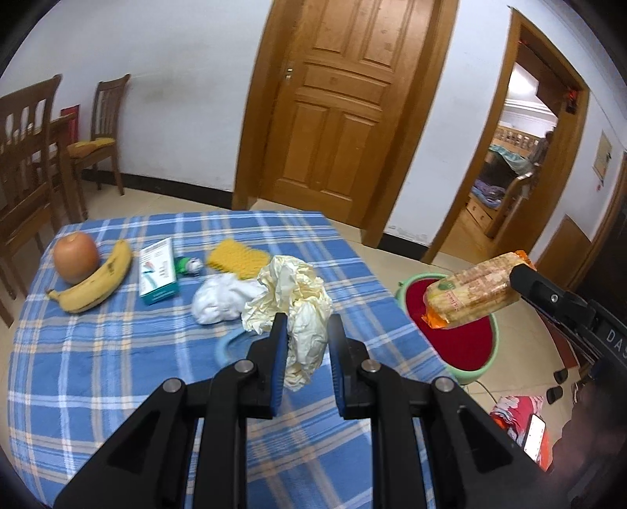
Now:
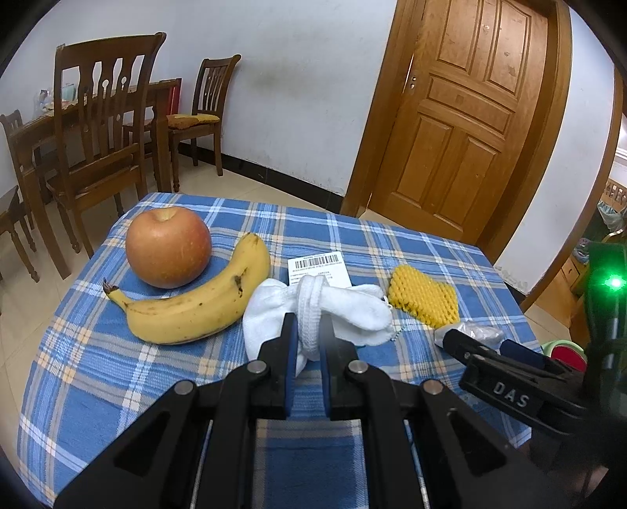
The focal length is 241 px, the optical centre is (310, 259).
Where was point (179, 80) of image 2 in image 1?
[77, 109]
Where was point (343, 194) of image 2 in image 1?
[232, 189]
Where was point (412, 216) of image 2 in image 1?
[301, 197]
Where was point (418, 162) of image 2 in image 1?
[299, 146]
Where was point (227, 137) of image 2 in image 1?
[125, 155]
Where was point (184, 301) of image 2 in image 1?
[85, 282]
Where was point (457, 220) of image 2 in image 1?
[344, 192]
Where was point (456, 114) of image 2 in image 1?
[331, 95]
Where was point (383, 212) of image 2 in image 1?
[273, 198]
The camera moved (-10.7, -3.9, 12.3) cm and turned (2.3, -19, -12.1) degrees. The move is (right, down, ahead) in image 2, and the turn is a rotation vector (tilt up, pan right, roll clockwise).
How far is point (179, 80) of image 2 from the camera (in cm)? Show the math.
In image 1: (77, 109)
Lens distortion: too large to triangulate
Depth by eye ~ 133.3 cm
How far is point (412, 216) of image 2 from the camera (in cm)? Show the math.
In image 1: (301, 197)
Lens distortion: too large to triangulate
Depth by eye ~ 146.8 cm
